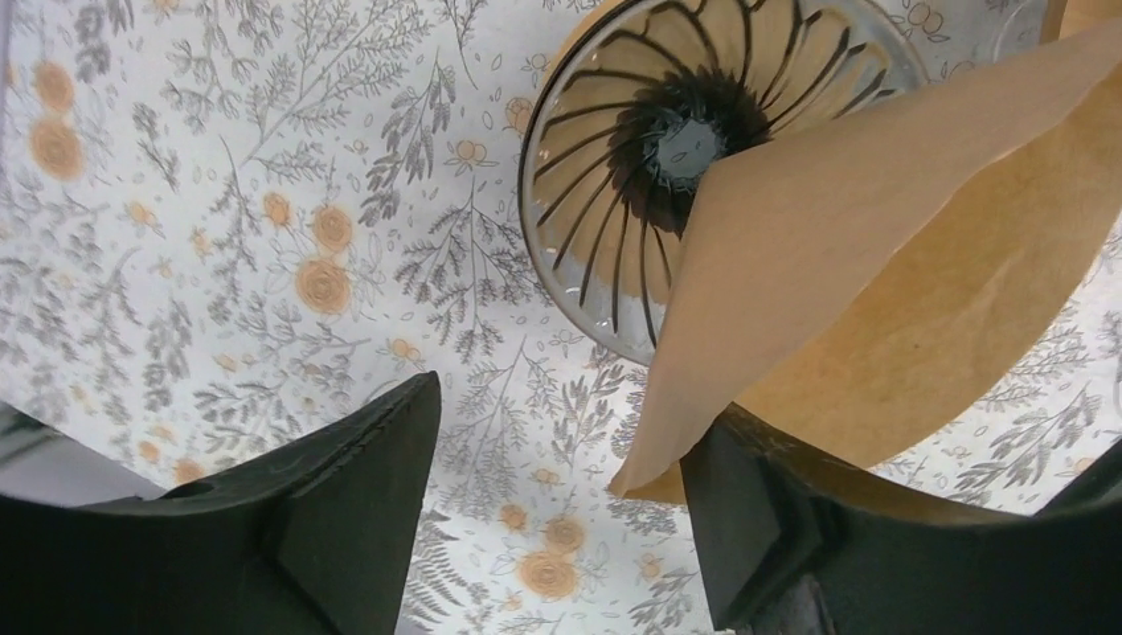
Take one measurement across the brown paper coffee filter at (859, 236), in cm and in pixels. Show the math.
Real size ~ 7.6 cm
Opposite edges: (821, 127), (929, 433)
Apparent size = sqrt((929 - 821)**2 + (433 - 127)**2) = 324 px
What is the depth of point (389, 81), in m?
0.324
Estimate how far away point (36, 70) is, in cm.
36.1
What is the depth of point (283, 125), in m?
0.344
